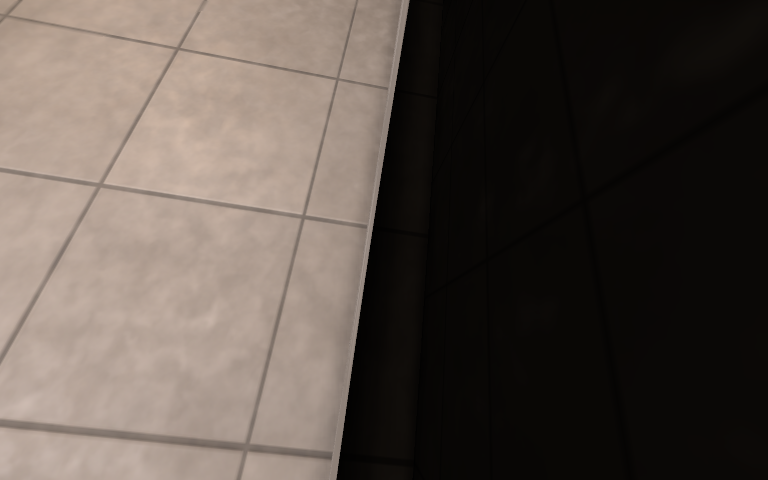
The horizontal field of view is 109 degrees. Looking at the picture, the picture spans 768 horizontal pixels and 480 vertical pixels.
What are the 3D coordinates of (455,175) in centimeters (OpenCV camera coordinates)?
(13.5, -12.2, 52.5)

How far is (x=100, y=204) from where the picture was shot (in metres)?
0.60

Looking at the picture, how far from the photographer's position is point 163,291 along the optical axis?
0.56 metres

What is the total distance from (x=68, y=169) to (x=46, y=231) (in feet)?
0.49

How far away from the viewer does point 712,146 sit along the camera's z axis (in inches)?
5.01

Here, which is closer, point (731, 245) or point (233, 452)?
point (731, 245)

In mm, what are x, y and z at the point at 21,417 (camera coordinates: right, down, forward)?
(-606, 297, 464)

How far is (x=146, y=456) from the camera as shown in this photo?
0.47 meters

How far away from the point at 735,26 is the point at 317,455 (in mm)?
664

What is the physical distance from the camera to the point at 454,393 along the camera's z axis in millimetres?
375

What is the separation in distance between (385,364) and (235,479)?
0.31m

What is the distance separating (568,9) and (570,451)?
0.35 m

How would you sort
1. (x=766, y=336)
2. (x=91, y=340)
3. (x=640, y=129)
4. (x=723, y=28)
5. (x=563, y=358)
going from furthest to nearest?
(x=91, y=340), (x=563, y=358), (x=640, y=129), (x=723, y=28), (x=766, y=336)

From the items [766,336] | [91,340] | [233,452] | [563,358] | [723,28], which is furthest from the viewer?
[91,340]

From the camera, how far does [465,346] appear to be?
0.36 metres

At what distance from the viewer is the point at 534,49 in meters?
0.30

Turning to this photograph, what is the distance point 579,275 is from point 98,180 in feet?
2.95

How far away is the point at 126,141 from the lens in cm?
66.3

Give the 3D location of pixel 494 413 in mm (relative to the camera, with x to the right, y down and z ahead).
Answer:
(108, 170, 272)

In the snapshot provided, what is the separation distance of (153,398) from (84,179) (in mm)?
505

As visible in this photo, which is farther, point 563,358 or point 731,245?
point 563,358

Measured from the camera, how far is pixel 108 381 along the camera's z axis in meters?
0.50
